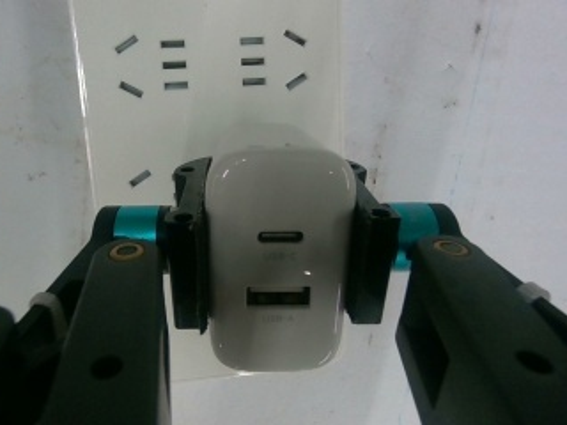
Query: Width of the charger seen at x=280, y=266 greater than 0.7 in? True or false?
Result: True.
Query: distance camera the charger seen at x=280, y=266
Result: The charger seen at x=280, y=266 sits about 89 mm away.
